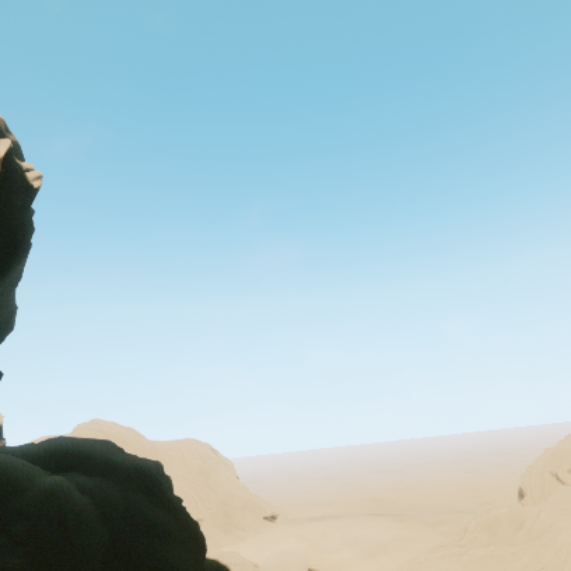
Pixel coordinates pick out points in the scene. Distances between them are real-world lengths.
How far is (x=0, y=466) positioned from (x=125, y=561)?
10352mm

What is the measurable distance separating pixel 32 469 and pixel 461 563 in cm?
4239

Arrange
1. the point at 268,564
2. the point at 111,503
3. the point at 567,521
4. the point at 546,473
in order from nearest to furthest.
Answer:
the point at 111,503
the point at 567,521
the point at 546,473
the point at 268,564

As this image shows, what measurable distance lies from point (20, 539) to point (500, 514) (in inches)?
1855

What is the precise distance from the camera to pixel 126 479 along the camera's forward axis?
124 feet

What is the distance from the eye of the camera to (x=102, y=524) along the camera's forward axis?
31.6 m

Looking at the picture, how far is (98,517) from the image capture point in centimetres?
3135

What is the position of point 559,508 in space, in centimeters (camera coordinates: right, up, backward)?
(3336, -2724, -4975)

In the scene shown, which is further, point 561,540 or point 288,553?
point 288,553

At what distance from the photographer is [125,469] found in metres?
38.6

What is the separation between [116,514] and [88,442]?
9245 mm

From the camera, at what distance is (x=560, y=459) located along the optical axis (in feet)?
192

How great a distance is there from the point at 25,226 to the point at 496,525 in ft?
176

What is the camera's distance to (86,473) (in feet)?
119

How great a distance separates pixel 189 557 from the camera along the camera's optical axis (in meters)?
34.3

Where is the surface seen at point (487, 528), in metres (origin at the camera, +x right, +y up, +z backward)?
(23.33, -27.97, -47.53)

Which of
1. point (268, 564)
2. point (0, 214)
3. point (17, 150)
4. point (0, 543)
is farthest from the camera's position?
point (268, 564)

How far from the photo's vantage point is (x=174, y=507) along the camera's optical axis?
38.0 m

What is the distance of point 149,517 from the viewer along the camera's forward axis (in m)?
34.7

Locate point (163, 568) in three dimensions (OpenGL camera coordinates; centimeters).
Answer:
(-855, -2037, -3148)

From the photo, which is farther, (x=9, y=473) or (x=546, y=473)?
(x=546, y=473)

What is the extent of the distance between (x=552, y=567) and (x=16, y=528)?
152 ft

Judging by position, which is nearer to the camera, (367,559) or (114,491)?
(114,491)
